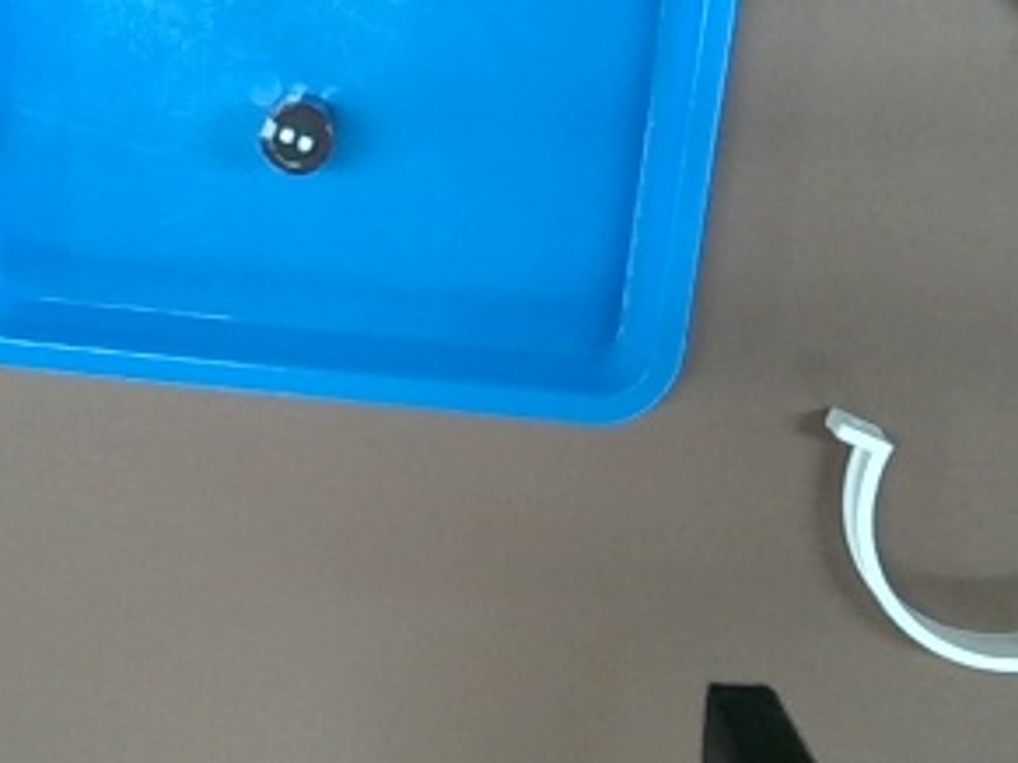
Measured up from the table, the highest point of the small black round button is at 4.5 centimeters.
